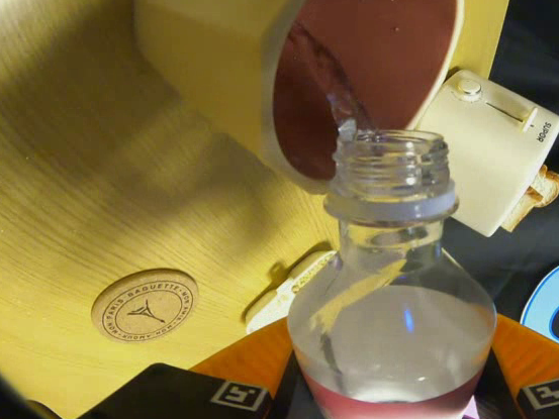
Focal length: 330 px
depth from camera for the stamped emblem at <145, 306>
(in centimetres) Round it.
approx. 23 centimetres
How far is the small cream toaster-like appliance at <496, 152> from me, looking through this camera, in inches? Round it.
approx. 11 inches
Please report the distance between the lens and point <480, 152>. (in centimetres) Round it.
approx. 29 centimetres
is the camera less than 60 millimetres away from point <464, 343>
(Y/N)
N
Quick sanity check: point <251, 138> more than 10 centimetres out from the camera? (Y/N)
N
